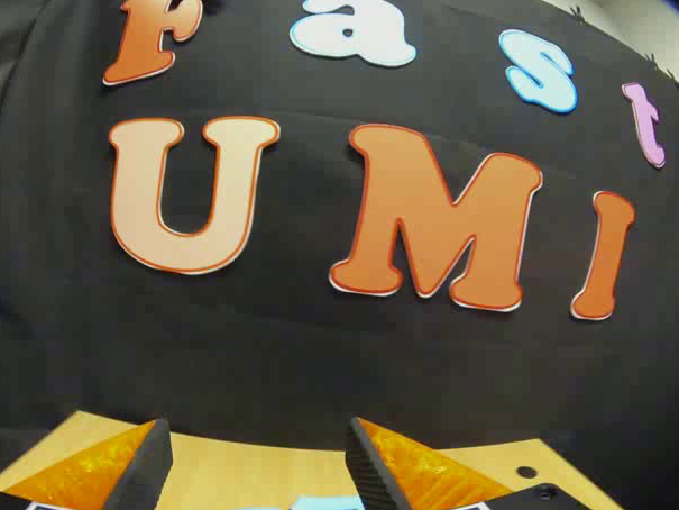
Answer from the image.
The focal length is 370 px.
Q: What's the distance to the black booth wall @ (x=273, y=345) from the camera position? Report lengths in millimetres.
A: ~596 millimetres
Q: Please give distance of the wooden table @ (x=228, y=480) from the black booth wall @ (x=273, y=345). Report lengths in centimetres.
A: ~29.4 centimetres
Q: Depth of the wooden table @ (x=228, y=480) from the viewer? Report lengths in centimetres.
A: ~48.6 centimetres
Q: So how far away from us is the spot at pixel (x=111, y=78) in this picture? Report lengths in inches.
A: ~21.4 inches
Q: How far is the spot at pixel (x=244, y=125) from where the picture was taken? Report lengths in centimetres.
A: ~55.1 centimetres
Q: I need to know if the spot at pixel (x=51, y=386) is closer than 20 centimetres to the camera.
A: nope
